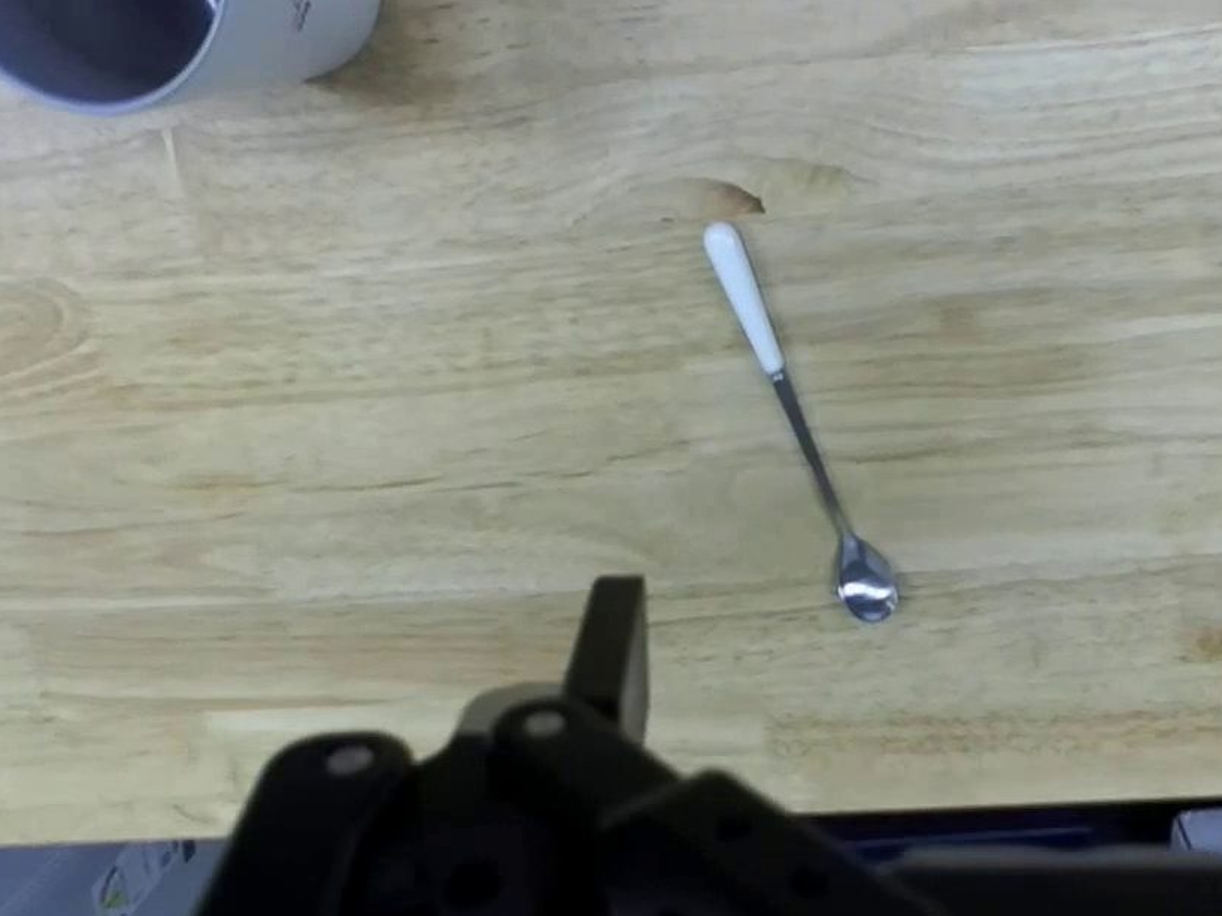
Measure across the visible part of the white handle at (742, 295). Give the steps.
Actual size ≈ 6.2 cm
Endpoints: (715, 224), (773, 376)
Size in pixels = √((773 − 715)² + (376 − 224)²) = 163 px
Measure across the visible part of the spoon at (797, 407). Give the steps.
Actual size ≈ 17.4 cm
Endpoints: (726, 222), (880, 621)
Size in pixels = √((880 − 726)² + (621 − 222)²) = 428 px
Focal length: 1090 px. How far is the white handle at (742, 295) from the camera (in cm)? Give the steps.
Depth = focal length × actual size / size in pixels = 1090 × 6.2 / 163 = 41.5 cm
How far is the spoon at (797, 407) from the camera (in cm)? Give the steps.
Depth = focal length × actual size / size in pixels = 1090 × 17.4 / 428 = 44.3 cm
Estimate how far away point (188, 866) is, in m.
1.143
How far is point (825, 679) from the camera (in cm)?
48.5
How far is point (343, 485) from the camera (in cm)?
46.3
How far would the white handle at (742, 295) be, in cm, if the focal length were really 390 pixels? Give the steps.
Depth = focal length × actual size / size in pixels = 390 × 6.2 / 163 = 14.8 cm
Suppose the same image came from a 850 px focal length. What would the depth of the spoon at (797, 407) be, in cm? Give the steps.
Depth = focal length × actual size / size in pixels = 850 × 17.4 / 428 = 34.6 cm
